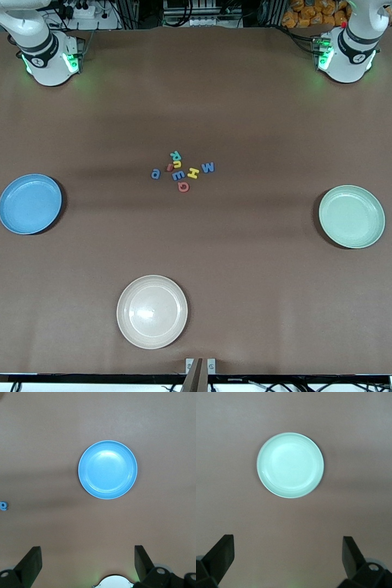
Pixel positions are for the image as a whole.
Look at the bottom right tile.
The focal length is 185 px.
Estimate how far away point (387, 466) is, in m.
0.590
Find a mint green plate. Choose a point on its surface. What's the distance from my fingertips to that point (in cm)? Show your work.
Where the fingertips would meet: at (288, 545), depth ~ 16.4 cm
Mint green plate: at (290, 465), depth ~ 57.7 cm
Forward = object depth - fingertip depth = 57.7 - 16.4 = 41.3 cm
Right of the fingertips ~ -2.0 cm
Down from the fingertips ~ -9.6 cm
Distance = sqrt(forward**2 + right**2 + down**2) = sqrt(41.3**2 + (-2.0)**2 + (-9.6)**2) = 42.4 cm
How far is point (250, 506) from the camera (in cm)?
60.9
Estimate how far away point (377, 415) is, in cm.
55.4
